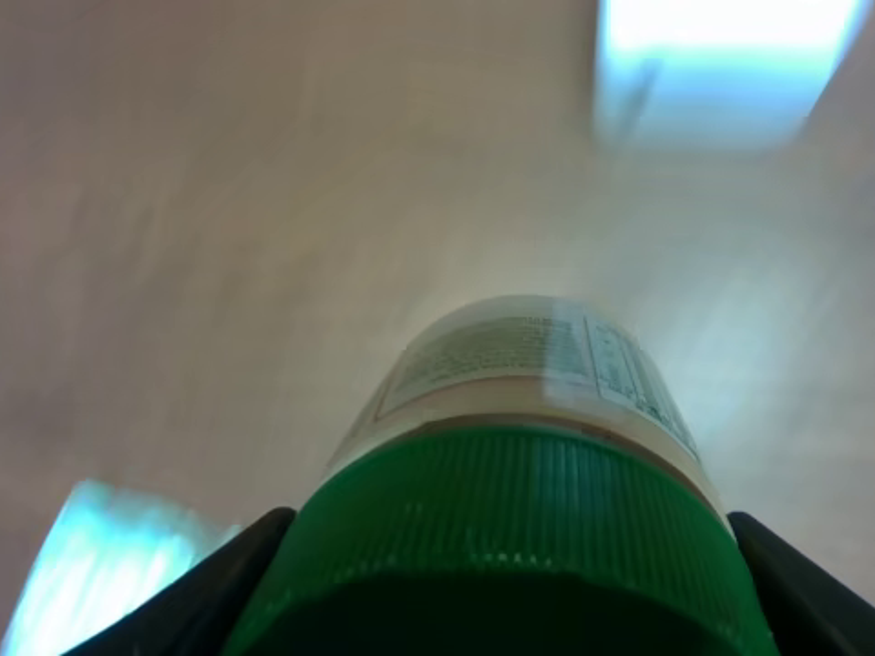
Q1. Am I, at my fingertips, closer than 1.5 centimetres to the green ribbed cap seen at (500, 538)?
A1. nope

